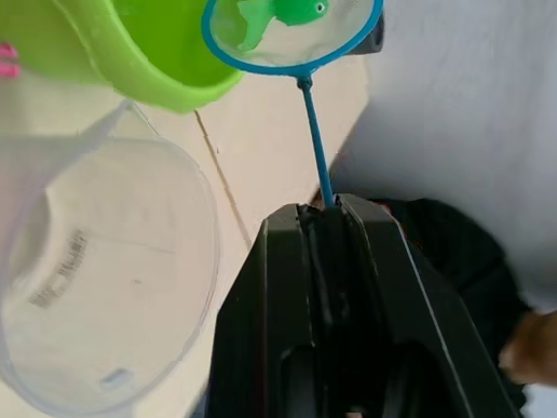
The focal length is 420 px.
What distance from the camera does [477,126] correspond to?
2.126ft

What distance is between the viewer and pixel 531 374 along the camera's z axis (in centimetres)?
81.8

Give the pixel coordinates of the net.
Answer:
[293,11]

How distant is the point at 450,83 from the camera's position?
61.0 centimetres

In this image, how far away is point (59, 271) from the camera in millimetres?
252

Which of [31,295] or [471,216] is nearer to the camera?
[31,295]

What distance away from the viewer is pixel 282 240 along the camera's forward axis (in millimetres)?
70

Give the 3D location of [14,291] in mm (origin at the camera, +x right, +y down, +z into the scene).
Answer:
(-144, 45, 232)

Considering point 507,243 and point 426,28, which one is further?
point 507,243

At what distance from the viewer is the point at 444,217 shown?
0.835m

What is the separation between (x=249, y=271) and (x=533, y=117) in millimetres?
653

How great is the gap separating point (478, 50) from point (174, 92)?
0.511 m

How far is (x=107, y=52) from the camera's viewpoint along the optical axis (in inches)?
6.52

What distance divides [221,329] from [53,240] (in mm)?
223

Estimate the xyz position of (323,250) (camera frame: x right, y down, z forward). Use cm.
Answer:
(0.8, 0.7, 7.3)

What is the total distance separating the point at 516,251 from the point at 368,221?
89.7cm

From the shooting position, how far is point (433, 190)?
0.806 meters
